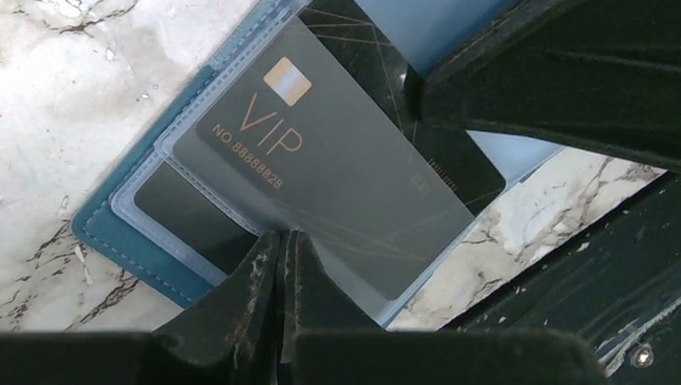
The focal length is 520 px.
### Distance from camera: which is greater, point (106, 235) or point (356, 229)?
Point (356, 229)

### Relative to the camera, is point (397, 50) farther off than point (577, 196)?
No

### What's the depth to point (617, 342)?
252 millimetres

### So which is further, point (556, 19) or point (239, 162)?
Point (239, 162)

